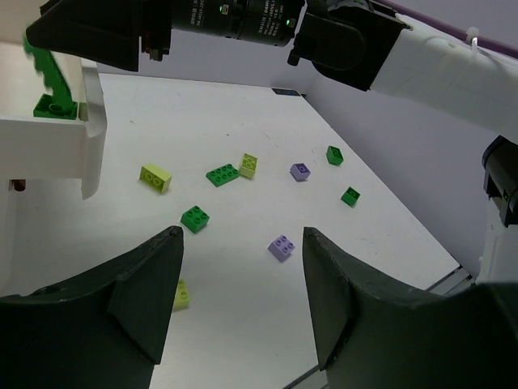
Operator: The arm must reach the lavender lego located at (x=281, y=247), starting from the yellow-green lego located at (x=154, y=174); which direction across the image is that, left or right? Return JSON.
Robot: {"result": "right"}
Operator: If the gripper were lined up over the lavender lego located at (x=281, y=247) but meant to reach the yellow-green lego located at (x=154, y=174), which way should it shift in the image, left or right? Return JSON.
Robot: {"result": "left"}
